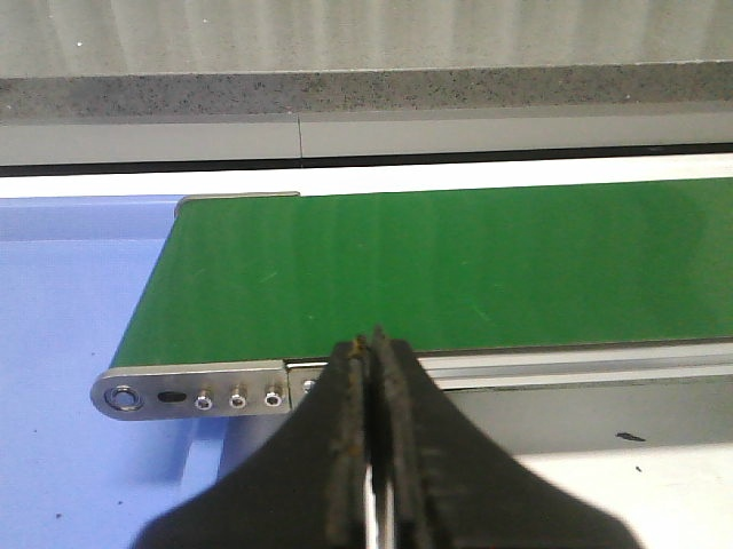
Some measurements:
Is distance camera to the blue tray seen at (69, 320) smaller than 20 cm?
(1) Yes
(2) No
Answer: 2
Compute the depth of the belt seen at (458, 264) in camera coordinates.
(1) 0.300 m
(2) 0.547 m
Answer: 1
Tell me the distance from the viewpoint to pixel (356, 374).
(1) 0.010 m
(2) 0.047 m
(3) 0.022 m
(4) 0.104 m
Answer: 4
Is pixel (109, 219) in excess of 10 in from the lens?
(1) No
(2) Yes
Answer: 2
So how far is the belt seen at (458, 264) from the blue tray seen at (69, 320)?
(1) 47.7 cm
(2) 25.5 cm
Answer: 2
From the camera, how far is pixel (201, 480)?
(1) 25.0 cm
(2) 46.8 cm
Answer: 1
